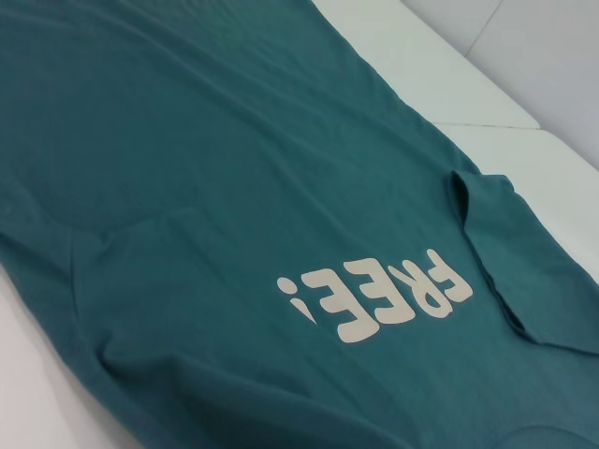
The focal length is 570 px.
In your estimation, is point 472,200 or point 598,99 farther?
point 598,99

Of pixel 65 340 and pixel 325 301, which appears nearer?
pixel 65 340

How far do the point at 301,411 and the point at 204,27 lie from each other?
0.418 m

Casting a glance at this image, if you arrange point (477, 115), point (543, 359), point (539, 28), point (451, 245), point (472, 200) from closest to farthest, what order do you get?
1. point (543, 359)
2. point (451, 245)
3. point (472, 200)
4. point (477, 115)
5. point (539, 28)

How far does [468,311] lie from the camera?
1.342 ft

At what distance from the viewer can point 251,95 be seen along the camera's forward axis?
1.650ft

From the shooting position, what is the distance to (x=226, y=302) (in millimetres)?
309

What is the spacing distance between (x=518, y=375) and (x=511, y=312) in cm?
6.1

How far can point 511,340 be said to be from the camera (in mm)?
407

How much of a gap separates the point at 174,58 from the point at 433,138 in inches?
11.15

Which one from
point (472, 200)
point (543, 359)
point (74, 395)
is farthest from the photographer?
point (472, 200)

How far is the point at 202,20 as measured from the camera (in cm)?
57.6

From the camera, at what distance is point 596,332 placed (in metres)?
0.460

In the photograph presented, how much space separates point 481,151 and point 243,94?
0.312m

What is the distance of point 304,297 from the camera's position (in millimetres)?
340

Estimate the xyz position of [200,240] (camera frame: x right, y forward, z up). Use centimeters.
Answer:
(-5.5, 33.7, -0.7)

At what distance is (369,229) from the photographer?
0.428m

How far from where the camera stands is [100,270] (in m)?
0.287

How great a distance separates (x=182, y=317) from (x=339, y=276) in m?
0.120

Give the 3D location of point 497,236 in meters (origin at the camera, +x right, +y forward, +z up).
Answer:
(0.182, 0.512, -0.007)

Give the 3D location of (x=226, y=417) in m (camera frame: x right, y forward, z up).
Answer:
(-0.029, 0.251, -0.083)

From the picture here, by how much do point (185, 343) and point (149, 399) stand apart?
37mm

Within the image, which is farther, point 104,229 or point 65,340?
point 104,229
